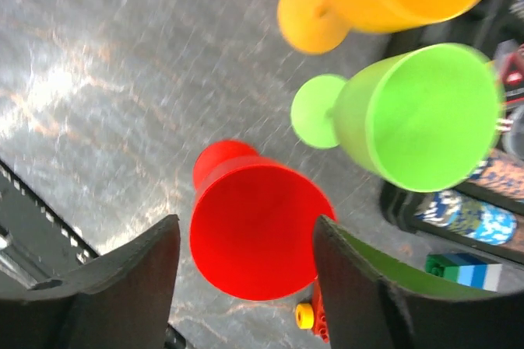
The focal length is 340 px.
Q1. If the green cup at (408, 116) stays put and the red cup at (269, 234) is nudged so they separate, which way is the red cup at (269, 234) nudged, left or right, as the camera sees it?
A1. Left

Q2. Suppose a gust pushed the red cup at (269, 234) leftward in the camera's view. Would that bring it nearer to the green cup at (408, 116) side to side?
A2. No

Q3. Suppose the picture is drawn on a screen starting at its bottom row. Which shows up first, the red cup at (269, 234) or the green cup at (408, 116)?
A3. The red cup

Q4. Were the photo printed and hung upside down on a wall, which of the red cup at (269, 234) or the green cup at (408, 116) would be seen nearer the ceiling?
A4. The red cup

